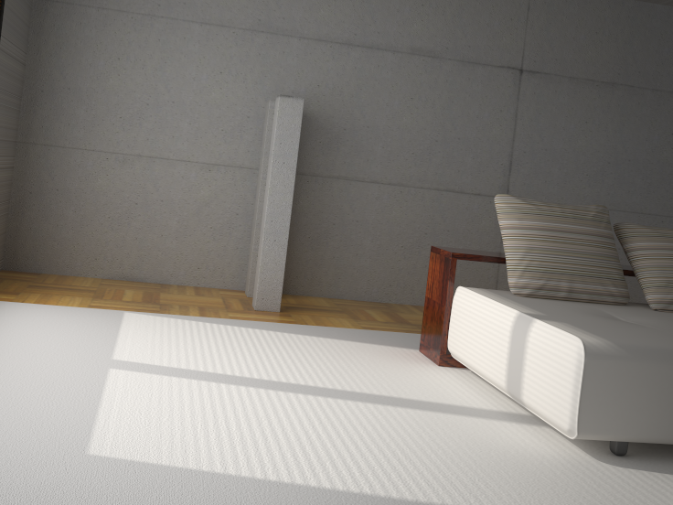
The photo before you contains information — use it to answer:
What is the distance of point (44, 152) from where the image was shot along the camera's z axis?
677 cm

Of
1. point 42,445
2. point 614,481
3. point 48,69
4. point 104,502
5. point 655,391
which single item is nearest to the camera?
point 104,502

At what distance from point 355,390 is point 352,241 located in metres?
3.19

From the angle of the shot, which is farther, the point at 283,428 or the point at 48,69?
the point at 48,69

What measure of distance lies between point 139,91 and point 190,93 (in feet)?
1.44

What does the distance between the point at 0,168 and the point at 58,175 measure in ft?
2.17

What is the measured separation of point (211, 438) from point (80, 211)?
410 centimetres

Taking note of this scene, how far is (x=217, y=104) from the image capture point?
7.02m

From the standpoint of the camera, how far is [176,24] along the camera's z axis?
687cm

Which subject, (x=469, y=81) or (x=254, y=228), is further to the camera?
(x=469, y=81)

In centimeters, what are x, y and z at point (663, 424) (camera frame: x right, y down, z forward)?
(144, 75, 369)

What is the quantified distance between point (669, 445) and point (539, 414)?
0.68 metres

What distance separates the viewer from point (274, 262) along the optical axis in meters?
6.33

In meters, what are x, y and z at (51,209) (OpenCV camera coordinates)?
(-2.43, -0.36, 6.84)

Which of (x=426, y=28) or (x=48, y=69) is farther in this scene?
(x=426, y=28)

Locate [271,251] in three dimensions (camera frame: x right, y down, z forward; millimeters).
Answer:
(-510, -14, 6311)

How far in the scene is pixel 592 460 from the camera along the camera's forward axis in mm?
3651

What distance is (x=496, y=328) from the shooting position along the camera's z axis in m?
4.42

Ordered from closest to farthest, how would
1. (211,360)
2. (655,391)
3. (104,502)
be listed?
(104,502) < (655,391) < (211,360)

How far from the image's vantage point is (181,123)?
6976mm

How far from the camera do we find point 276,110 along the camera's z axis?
6255mm

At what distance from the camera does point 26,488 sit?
265cm

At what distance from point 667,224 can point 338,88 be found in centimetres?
357
